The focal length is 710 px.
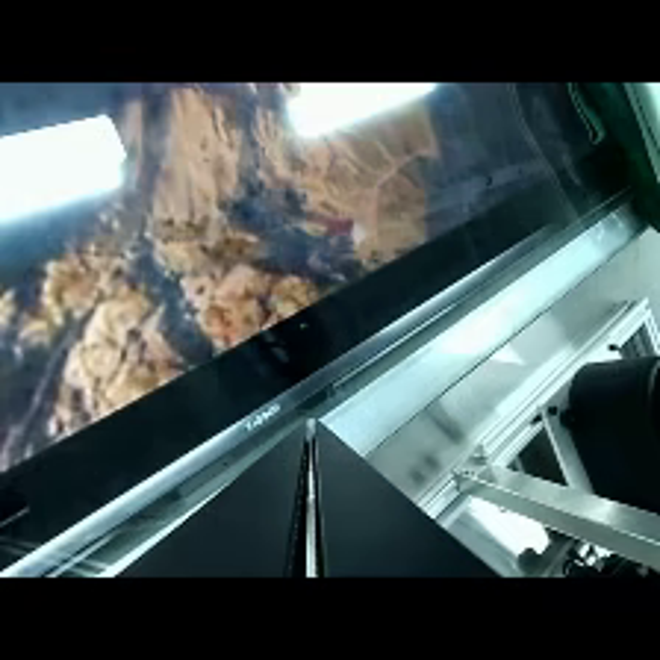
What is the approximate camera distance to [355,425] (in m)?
0.477

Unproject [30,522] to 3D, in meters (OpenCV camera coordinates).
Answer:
(-0.137, 0.090, 0.351)

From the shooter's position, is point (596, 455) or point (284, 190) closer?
point (284, 190)

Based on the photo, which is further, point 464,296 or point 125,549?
point 464,296

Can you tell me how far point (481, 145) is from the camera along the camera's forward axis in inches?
24.08

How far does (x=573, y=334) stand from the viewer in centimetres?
67.5

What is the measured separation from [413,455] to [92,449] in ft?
0.778

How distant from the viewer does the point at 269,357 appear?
45.1cm

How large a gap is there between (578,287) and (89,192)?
49.3cm

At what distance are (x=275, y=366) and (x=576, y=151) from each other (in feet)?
1.453

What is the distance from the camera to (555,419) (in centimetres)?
59.7

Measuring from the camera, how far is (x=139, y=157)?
0.398 m

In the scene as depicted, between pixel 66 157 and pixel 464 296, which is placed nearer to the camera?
pixel 66 157

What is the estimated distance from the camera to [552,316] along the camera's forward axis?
654 millimetres

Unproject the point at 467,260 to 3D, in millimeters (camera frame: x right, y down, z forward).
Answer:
(131, -67, 583)

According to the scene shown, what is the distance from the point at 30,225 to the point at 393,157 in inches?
11.15

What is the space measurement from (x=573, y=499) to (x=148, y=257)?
28.7 centimetres

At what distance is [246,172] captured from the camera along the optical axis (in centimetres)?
44.4

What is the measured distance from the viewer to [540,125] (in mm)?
676

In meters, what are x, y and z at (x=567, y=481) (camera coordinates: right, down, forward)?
(0.219, 0.119, 0.596)

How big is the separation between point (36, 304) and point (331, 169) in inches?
9.04
